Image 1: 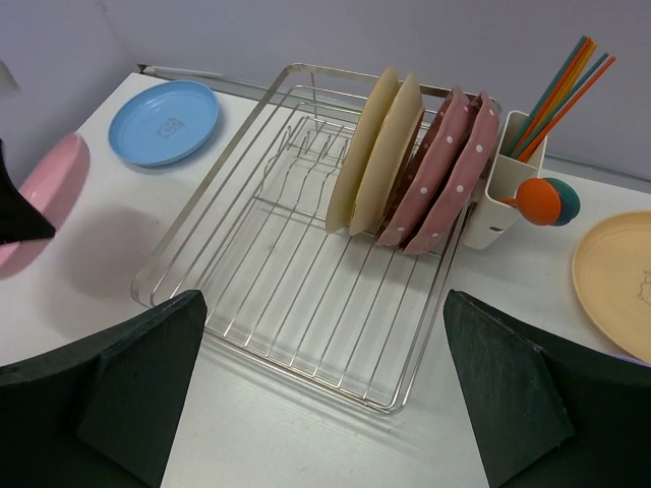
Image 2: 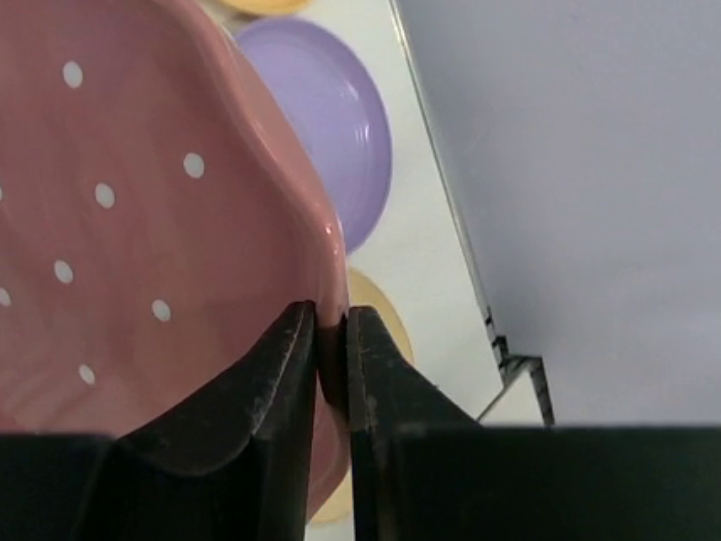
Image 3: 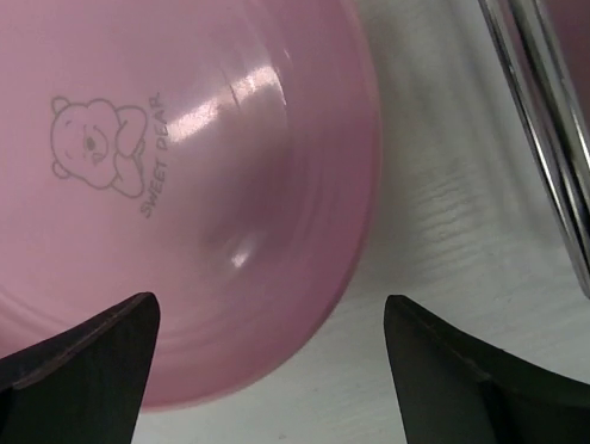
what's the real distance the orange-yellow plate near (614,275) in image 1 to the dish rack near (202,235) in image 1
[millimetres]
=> around 533 millimetres
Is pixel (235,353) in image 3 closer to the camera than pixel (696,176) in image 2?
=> yes
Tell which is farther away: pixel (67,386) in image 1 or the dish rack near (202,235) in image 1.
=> the dish rack near (202,235) in image 1
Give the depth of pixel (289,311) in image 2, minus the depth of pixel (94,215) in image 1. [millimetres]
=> -495 millimetres
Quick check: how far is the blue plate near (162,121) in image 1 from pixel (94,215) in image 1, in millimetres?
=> around 209 millimetres
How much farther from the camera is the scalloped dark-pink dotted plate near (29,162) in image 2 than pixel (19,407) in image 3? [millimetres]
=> 108 millimetres
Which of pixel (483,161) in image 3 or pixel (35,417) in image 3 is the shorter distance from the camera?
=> pixel (35,417) in image 3
